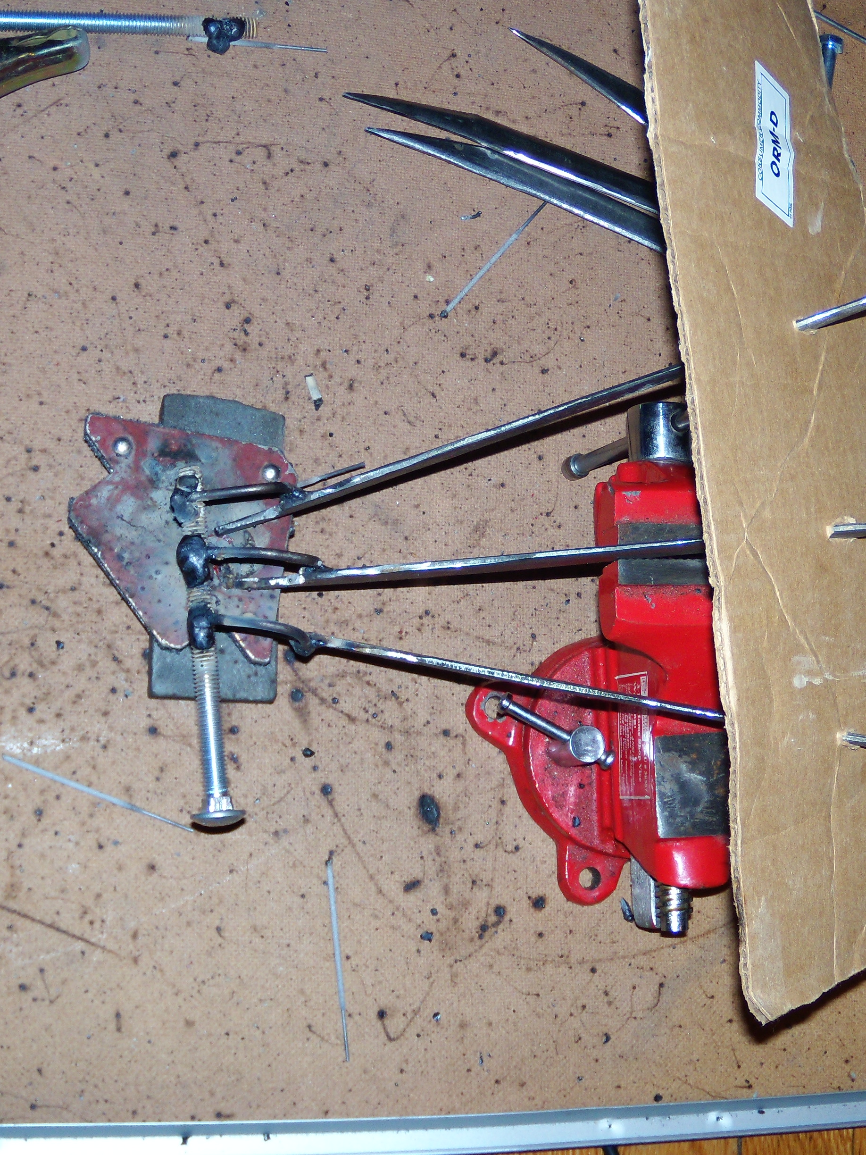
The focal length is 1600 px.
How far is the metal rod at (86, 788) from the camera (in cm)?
61.9
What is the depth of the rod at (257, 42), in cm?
67.0
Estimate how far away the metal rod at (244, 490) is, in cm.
60.0
